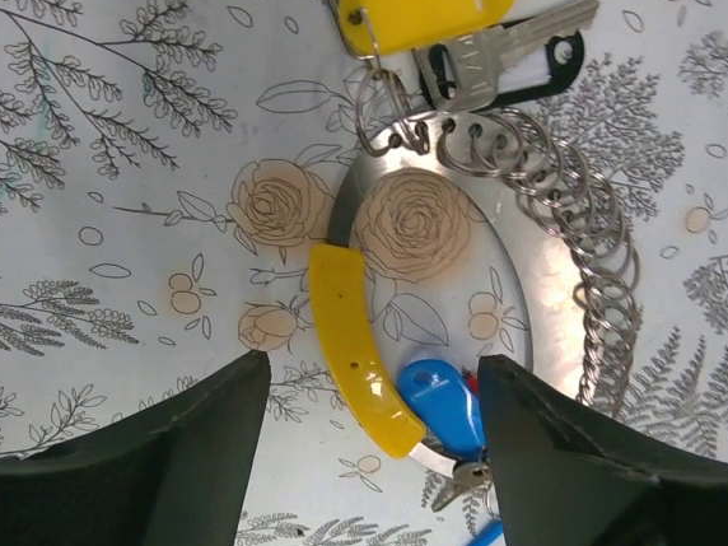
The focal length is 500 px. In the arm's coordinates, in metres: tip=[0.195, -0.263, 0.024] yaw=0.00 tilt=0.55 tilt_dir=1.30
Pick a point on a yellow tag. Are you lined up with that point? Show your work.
Yellow tag: at (407, 22)
Spot straight below the gripper: (365, 349)
Offset right in the image: about 0.012 m
Offset up in the image: about 0.095 m
Image right, in the arm's axes = (cos(yaw), sin(yaw)) = (cos(0.00), sin(0.00)) = (1.000, 0.000)
Image up, in the arm's axes = (-sin(yaw), cos(yaw)) = (0.000, 1.000)
Move = offset right * image right + offset up * image up = 0.012 * (1.000, 0.000) + 0.095 * (0.000, 1.000) = (0.012, 0.095) m
New position = tip + move = (0.195, -0.263) + (0.012, 0.095) = (0.207, -0.168) m
Distance to move = sqrt(0.012^2 + 0.095^2) = 0.096 m
Lined up (within 0.02 m)? 0.096 >= 0.02, so no
